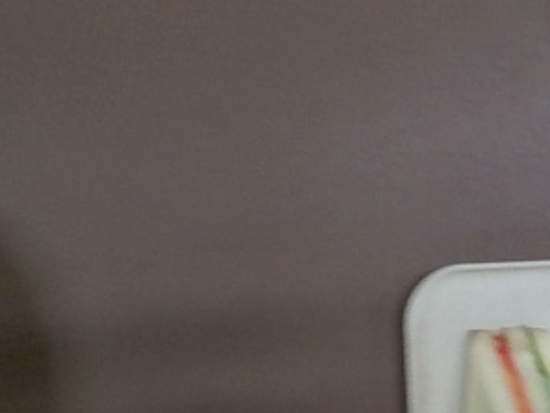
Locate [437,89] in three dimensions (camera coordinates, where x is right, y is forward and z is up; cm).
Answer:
(9.5, 41.2, 6.8)

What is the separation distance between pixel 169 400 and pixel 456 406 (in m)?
0.17

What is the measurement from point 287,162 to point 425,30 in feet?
0.36

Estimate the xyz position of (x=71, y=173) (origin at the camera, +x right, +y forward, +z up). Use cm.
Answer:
(-11.6, 43.9, 1.9)

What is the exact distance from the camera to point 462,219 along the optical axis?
40.9cm

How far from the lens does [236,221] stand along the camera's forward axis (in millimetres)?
427

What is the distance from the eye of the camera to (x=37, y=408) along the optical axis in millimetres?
441

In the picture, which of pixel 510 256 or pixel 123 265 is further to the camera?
pixel 123 265

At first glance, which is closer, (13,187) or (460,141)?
(460,141)

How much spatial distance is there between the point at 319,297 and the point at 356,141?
0.09m

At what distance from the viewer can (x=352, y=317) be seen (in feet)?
1.37

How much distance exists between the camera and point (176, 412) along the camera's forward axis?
0.43 m

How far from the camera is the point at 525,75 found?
0.41 meters

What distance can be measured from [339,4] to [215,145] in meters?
0.11

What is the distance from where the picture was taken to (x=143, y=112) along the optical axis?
0.43 m

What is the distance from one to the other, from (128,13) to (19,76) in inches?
2.86

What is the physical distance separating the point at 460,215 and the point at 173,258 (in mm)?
169

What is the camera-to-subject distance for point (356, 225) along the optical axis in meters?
0.42

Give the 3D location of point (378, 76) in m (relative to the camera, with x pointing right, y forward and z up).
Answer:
(0.061, 0.417, 0.075)

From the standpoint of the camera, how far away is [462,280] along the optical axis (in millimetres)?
406

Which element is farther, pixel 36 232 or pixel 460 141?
pixel 36 232
